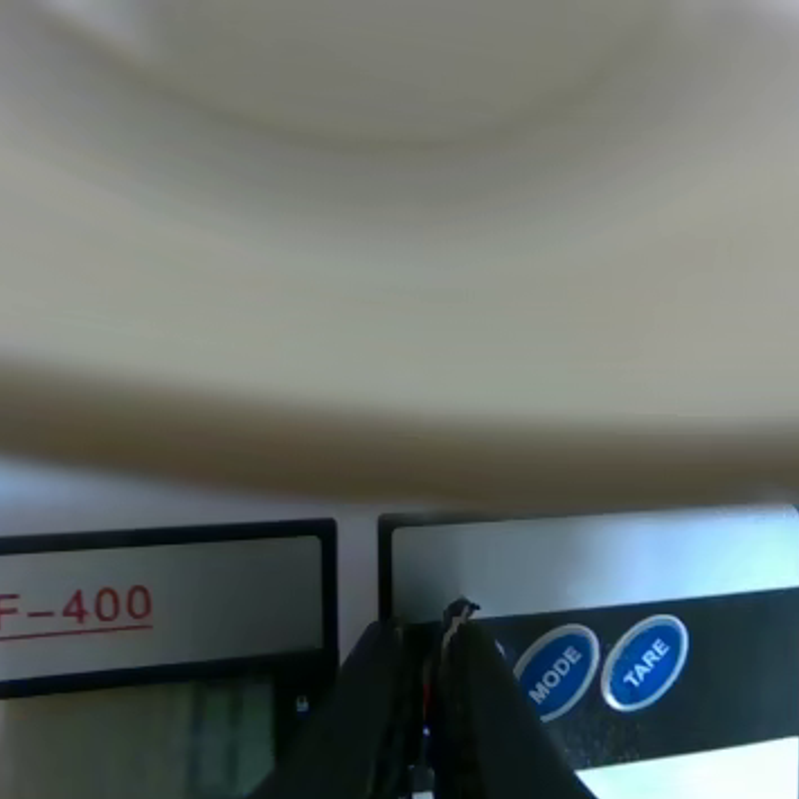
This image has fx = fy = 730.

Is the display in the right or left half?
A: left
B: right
A
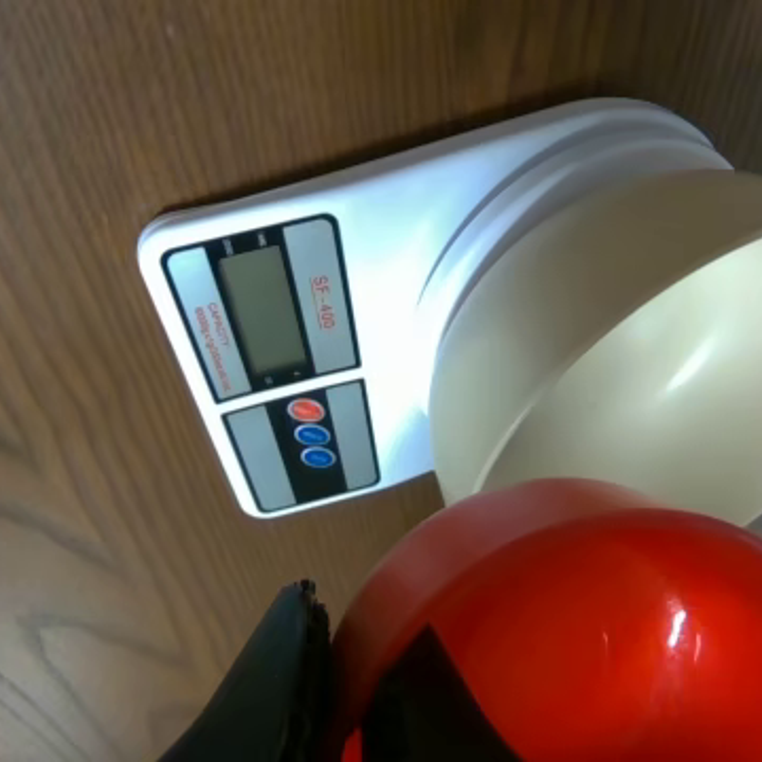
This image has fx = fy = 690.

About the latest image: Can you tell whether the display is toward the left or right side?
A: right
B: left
B
